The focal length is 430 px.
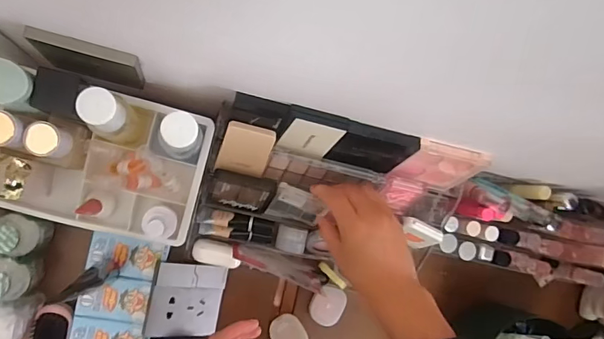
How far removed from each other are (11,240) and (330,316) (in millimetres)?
376

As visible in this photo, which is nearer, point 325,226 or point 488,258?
point 325,226

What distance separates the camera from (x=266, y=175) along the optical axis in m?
0.464

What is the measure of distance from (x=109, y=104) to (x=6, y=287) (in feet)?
0.764

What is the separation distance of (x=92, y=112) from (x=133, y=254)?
0.718 feet

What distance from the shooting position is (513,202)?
1.678 feet

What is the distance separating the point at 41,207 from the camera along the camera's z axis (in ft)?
1.409

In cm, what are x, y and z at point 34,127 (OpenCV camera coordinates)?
(-22.2, -3.5, 34.0)

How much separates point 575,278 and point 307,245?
1.278 ft

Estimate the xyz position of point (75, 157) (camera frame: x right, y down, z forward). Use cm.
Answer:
(-21.3, -1.1, 38.8)

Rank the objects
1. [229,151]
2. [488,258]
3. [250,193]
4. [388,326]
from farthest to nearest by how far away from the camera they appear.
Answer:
[488,258] > [250,193] > [229,151] > [388,326]

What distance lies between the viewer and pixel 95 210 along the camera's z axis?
401 millimetres

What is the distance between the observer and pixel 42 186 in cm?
42.3

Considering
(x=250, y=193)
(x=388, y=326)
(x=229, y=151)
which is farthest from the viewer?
(x=250, y=193)

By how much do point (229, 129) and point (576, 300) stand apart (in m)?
0.585

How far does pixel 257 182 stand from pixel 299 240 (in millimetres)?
88

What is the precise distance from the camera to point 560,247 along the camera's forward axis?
0.557 m

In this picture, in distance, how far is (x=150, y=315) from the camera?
47.0 cm

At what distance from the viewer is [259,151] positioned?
0.438m

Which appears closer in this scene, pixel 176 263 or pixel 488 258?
pixel 176 263

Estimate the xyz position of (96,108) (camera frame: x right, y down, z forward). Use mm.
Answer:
(-152, -45, 308)

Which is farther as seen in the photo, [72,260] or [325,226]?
[72,260]

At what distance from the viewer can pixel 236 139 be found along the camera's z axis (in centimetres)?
42.9
